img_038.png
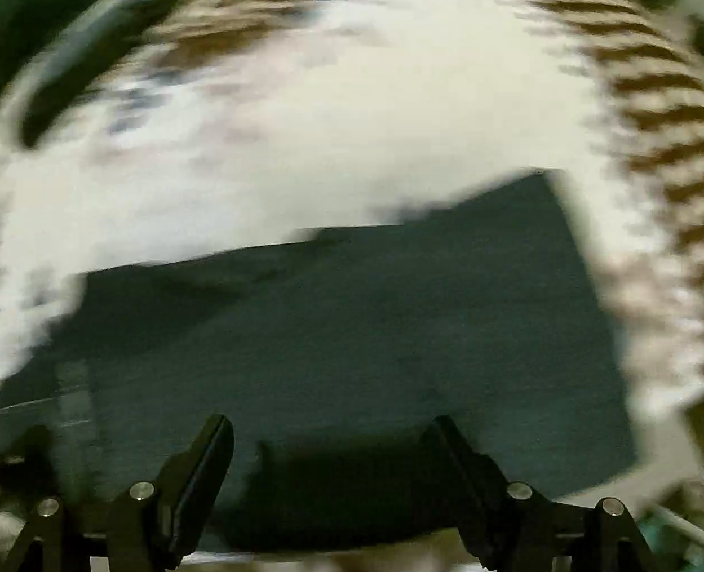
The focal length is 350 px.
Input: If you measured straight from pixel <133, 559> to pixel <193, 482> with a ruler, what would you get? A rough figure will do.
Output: approximately 3 cm
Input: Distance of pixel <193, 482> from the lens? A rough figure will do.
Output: approximately 7 cm
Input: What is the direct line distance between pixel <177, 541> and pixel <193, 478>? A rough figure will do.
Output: approximately 2 cm
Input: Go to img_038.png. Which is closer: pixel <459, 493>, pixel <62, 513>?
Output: pixel <62, 513>
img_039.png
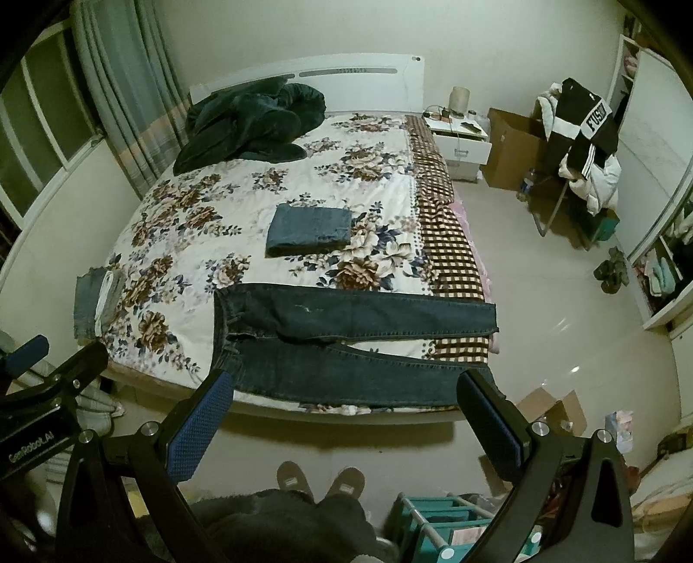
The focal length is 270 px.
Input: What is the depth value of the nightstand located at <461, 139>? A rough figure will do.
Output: approximately 151 cm
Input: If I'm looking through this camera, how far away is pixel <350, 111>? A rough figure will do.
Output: approximately 175 cm
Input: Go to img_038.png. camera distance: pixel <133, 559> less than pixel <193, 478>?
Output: yes
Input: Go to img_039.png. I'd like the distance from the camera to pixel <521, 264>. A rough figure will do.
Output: approximately 150 cm
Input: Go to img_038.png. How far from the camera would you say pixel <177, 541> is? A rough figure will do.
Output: approximately 6 cm
